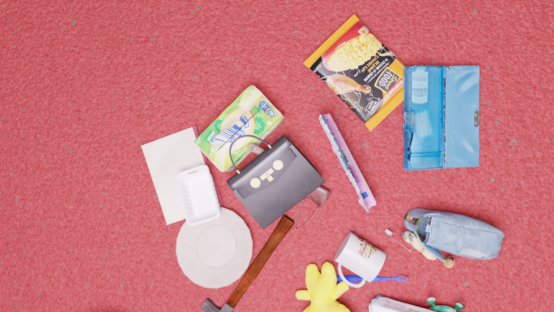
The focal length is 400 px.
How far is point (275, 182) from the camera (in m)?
0.846
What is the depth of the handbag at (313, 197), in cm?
93.6
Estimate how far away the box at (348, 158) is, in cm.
85.8
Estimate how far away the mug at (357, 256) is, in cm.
88.8
